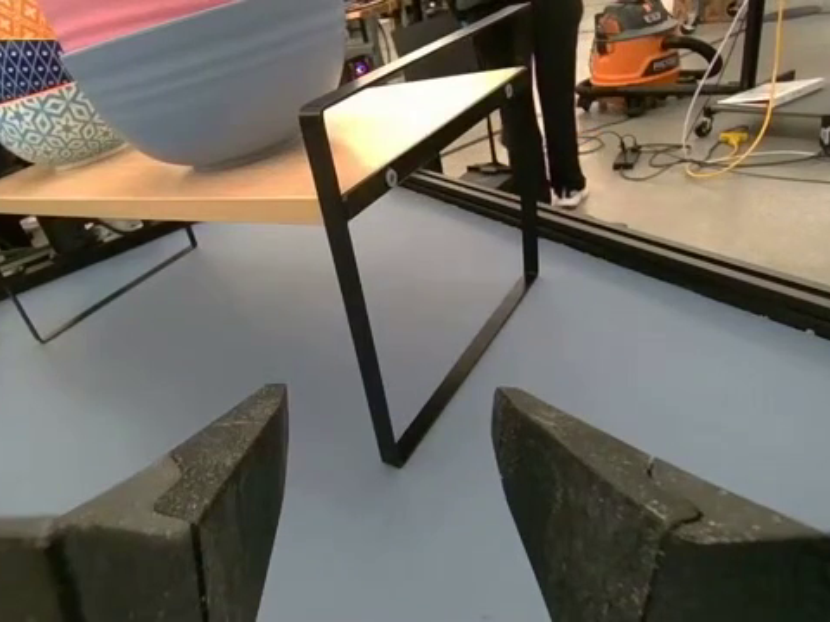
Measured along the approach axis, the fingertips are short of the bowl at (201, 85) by 7.1 in.
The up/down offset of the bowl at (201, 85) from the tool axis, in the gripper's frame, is 2.6 in up.
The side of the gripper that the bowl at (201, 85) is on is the left.
